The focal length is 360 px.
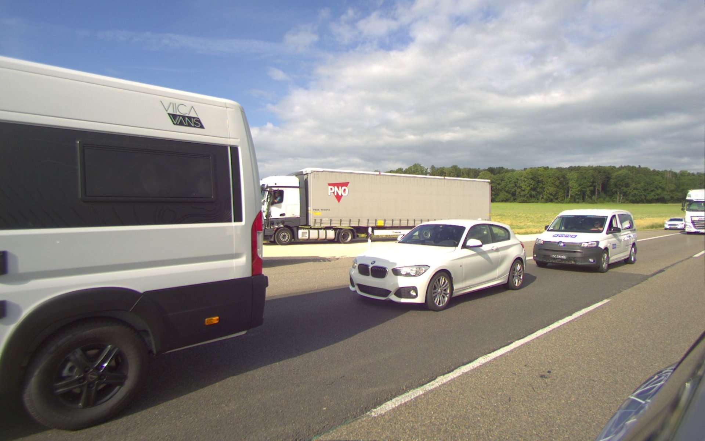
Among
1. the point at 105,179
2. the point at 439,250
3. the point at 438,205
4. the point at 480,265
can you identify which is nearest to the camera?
the point at 105,179

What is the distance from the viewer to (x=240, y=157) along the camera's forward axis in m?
3.23

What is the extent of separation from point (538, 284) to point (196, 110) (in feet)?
25.4

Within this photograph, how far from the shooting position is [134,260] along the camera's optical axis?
274cm

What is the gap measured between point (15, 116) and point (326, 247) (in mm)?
15498

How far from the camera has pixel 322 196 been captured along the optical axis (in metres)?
20.3

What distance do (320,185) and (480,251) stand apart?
14457 millimetres

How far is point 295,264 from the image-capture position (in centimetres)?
1123

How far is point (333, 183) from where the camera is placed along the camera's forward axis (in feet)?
67.5

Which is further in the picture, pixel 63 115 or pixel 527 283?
pixel 527 283

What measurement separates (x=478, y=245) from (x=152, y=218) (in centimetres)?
524

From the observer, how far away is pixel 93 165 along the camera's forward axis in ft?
13.5

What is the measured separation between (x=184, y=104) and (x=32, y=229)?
1.37 m

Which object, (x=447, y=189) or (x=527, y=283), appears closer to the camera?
(x=527, y=283)

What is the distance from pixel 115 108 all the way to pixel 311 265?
8651 mm

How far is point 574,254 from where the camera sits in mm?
9936

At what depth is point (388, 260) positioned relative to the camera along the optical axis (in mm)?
5879

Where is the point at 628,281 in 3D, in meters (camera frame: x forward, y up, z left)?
(8.07, -1.39, -6.20)

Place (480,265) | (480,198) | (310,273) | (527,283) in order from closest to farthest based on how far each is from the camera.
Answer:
(480,265), (527,283), (310,273), (480,198)

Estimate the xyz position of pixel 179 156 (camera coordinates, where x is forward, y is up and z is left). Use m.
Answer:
(2.98, 0.47, 1.38)

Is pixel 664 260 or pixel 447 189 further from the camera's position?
pixel 447 189

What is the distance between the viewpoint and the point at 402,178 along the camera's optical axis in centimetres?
2262

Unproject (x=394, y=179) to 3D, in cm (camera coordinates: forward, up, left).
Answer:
(2232, 219, -284)
